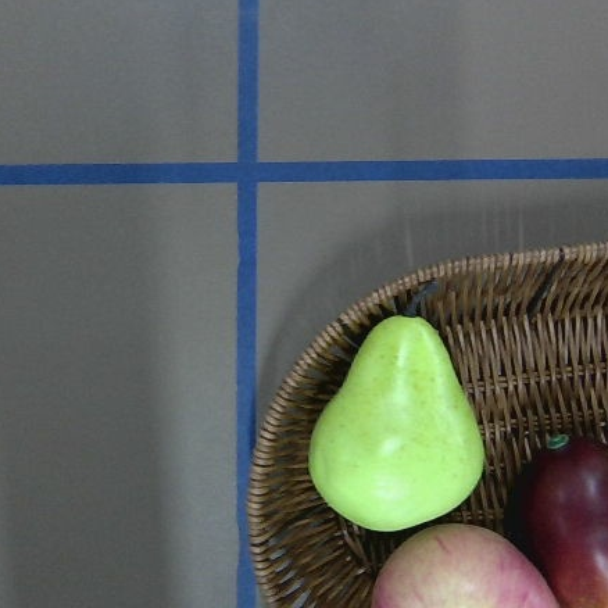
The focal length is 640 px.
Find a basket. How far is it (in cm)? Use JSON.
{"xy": [542, 326], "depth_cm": 31.5}
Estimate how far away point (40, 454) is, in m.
0.33
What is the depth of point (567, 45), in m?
0.32
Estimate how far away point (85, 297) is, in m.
0.32
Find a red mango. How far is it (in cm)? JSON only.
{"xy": [607, 546], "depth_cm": 26.8}
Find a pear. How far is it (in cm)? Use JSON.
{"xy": [397, 454], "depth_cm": 26.3}
